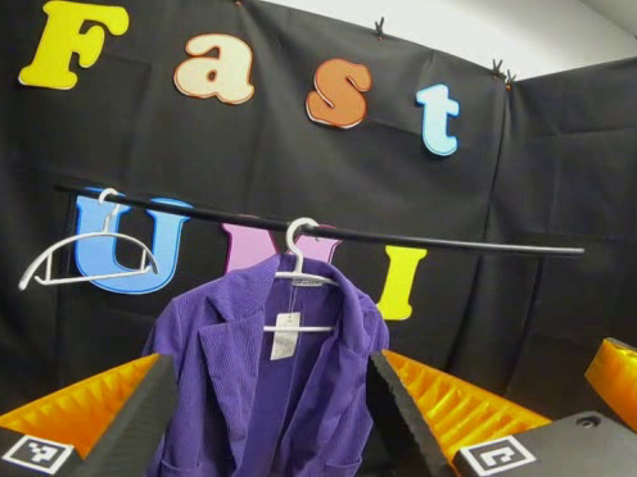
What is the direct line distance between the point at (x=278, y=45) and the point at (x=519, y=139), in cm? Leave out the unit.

81.6

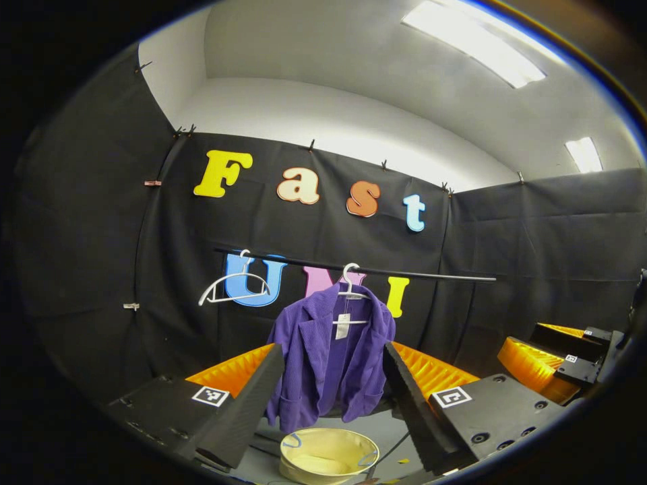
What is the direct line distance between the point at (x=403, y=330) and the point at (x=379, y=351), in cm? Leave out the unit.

77.1

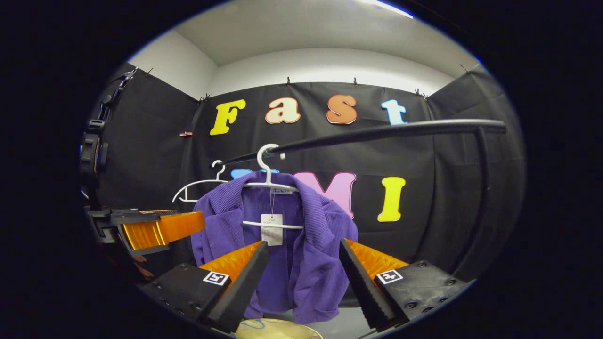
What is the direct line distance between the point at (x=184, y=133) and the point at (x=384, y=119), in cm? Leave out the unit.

139.8

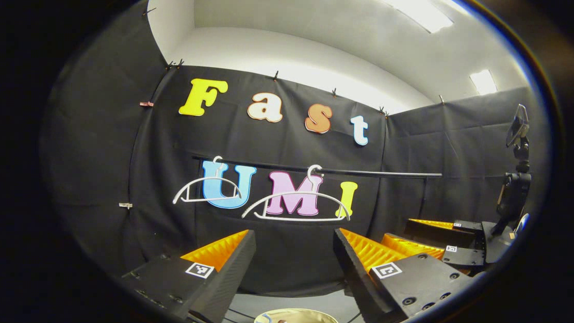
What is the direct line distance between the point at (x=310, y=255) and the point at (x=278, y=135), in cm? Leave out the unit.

92.5

